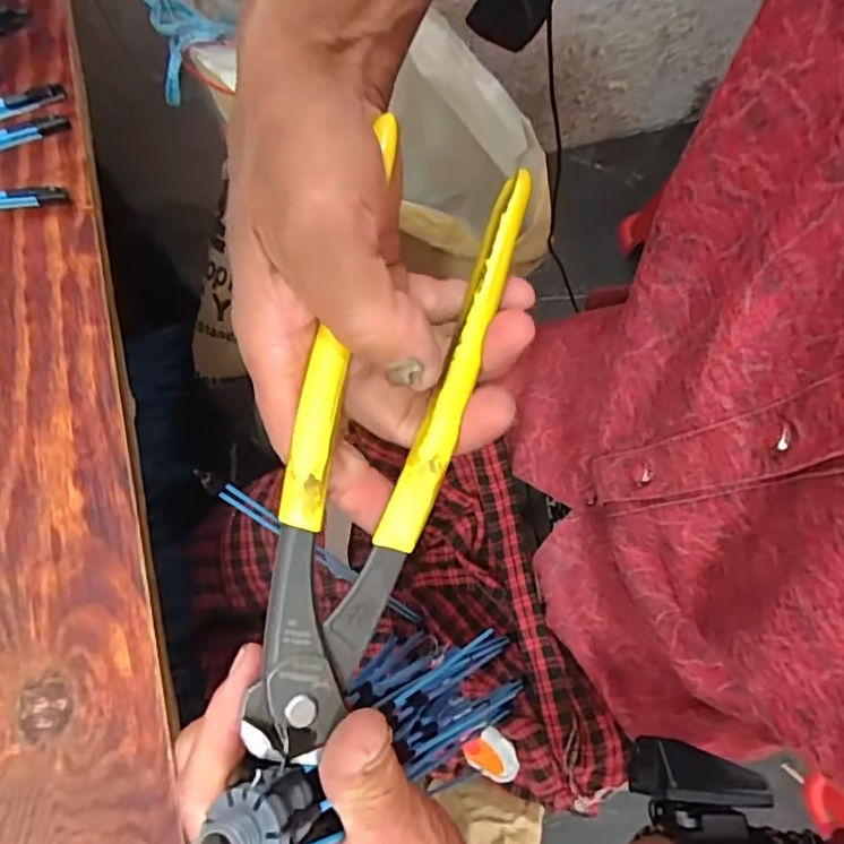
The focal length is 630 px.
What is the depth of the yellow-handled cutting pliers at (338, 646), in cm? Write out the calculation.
Edges: (512, 176), (312, 766)
Real size across the view ≈ 19.9 cm
Size in the image = √((512 − 312)² + (766 − 176)²) = 623 px
Distance from the camera = focal length × real size / size in the image = 630 × 19.9 / 623 = 20.1 cm
